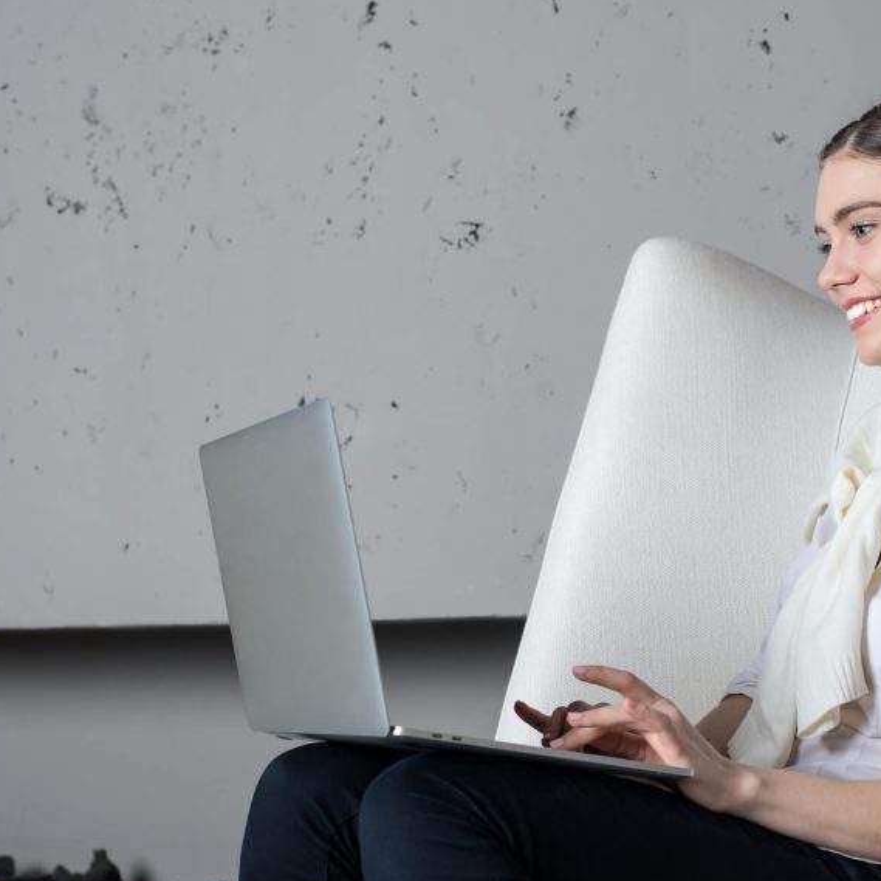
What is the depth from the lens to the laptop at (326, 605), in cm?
112.9
